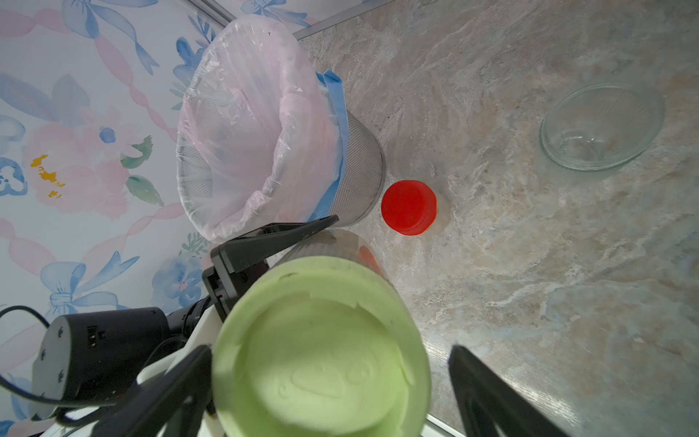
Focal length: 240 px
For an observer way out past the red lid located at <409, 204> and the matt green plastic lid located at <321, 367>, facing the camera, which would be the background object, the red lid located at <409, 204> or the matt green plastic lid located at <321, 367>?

The matt green plastic lid.

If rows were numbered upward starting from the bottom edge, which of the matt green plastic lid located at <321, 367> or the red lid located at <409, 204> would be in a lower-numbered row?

The matt green plastic lid.

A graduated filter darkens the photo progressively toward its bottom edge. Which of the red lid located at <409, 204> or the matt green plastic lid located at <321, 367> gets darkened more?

The matt green plastic lid.

